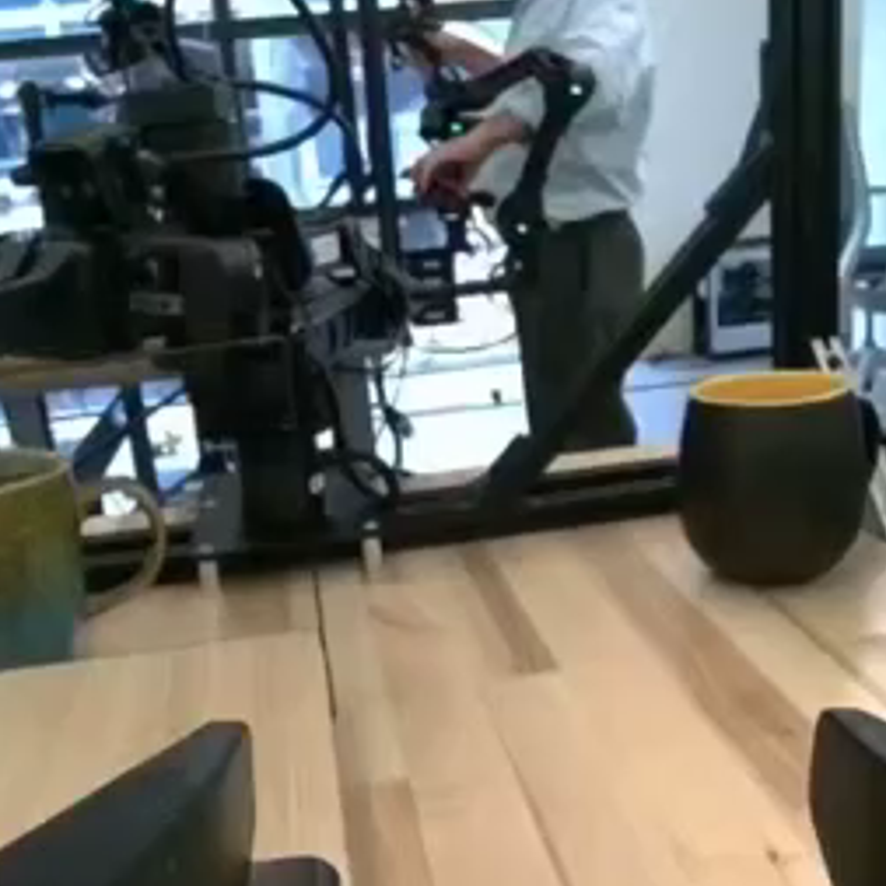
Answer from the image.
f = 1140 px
The true width of the dark mug at (779, 428) is 10.6 centimeters.
